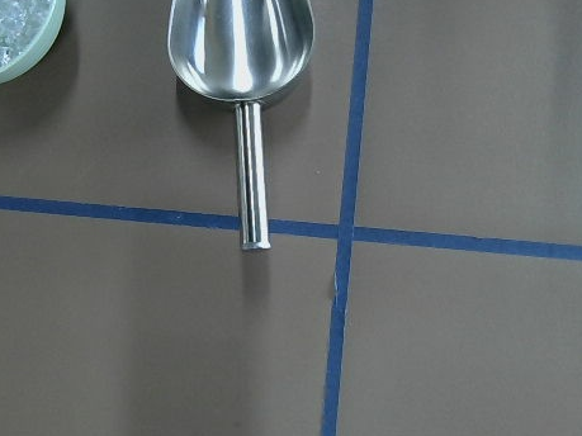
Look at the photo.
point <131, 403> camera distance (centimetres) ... 40.6
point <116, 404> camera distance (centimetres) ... 40.6
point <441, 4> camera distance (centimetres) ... 42.1
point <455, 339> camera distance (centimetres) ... 40.5
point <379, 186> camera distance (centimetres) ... 41.3
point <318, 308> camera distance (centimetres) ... 40.8
